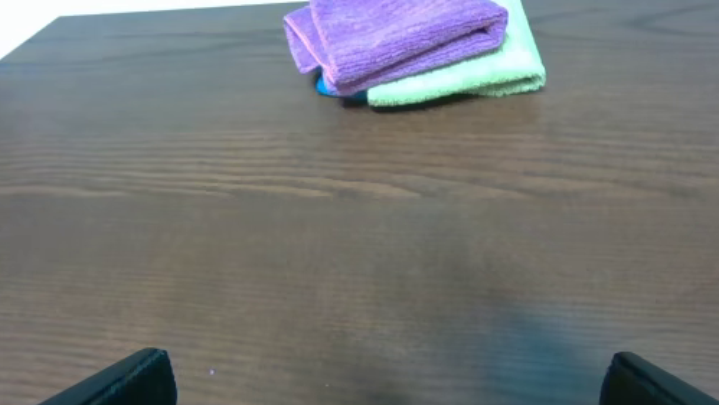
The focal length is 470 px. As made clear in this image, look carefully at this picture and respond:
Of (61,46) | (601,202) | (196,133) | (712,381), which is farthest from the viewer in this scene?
(61,46)

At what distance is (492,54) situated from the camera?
37.0 centimetres

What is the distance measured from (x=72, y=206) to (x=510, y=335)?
0.328 m

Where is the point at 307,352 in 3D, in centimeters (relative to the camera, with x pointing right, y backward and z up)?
(-2.7, -24.9, -8.0)

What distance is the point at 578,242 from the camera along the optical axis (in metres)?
0.275

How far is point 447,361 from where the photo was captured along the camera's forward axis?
0.770ft

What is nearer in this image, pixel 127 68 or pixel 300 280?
pixel 300 280

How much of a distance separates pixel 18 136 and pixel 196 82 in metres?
0.169

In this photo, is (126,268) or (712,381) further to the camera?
(126,268)

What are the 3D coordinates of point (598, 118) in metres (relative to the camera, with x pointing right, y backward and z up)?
(0.186, -0.355, 0.065)

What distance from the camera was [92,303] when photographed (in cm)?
29.4

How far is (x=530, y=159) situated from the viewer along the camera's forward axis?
0.333 meters

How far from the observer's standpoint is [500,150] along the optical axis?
0.344 m

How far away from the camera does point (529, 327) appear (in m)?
0.241

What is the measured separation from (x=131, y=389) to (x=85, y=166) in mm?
375

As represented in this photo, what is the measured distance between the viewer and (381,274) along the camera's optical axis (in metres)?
0.279

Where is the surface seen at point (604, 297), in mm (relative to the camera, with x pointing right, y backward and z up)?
(133, -247, -52)

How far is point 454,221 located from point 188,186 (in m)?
0.203

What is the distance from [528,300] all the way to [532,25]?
13.42 inches

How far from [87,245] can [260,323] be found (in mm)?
153

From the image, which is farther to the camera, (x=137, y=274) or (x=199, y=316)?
(x=137, y=274)

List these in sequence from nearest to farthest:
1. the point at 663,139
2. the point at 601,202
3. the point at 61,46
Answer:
the point at 601,202 → the point at 663,139 → the point at 61,46

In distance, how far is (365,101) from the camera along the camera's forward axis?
0.413 meters
